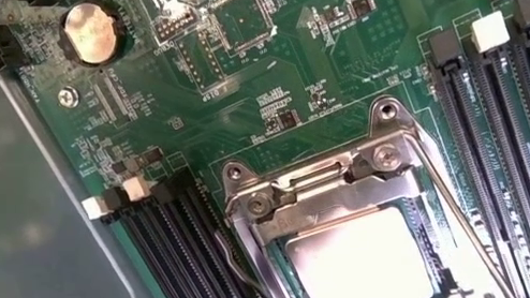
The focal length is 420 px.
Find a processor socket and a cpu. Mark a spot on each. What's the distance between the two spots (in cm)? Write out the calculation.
Processor socket: pixel (358, 243), depth: about 14.5 cm
Cpu: pixel (363, 264), depth: about 14.7 cm
Offset across the image: about 0.8 cm
Depth offset = 14.7 - 14.5 = 0.2 cm
Distance = sqrt(offset across the image^2 + depth offset^2) = sqrt(0.8^2 + 0.2^2) = 0.8 cm
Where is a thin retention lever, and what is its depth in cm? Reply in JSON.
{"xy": [232, 262], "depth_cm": 16.8}
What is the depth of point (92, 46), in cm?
14.6
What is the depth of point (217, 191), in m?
0.161
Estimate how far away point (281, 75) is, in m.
0.138
